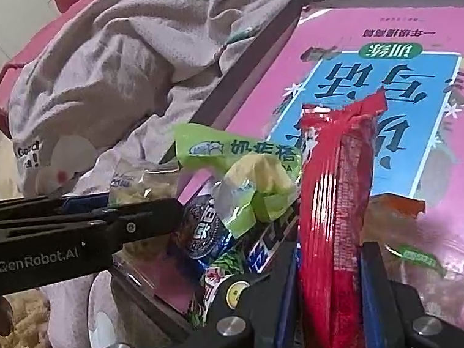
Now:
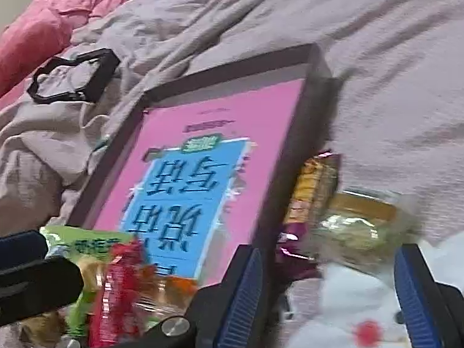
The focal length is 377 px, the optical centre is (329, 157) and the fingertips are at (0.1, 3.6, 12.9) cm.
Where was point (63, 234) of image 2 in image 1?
[192, 133]
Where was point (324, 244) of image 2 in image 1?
out of view
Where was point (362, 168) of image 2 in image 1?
out of view
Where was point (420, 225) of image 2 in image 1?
out of view
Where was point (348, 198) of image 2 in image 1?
out of view
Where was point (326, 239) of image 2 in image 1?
out of view
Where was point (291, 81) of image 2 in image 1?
out of view
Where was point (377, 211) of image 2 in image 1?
out of view
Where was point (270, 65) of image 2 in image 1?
out of view
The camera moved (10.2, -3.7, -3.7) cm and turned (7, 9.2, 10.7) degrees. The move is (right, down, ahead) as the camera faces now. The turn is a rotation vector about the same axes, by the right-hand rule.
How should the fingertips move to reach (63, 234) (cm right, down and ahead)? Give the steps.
Same point in image 1: (192, 133)
Lens distortion: too large to triangulate
Estimated depth ≈ 22.4 cm
Right of the camera ≈ -19.8 cm
Down from the camera ≈ 5.7 cm
Offset = (right, down, depth) − fingertips = (-19.8, 5.7, 22.4) − (0.1, 3.6, 12.9) = (-19.9, 2.1, 9.5) cm
Between the fingers? no
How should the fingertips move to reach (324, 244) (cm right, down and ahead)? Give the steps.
Same point in image 1: out of view, so can't triangulate
Estimated depth ≈ 18.7 cm
Right of the camera = (x − centre x) × depth ÷ focal length = (324 − 329) × 18.7 ÷ 377 = -0.2 cm
Down from the camera = (y − centre y) × depth ÷ focal length = (244 − 157) × 18.7 ÷ 377 = 4.3 cm
Offset = (right, down, depth) − fingertips = (-0.2, 4.3, 18.7) − (0.1, 3.6, 12.9) = (-0.3, 0.7, 5.8) cm
Between the fingers? no
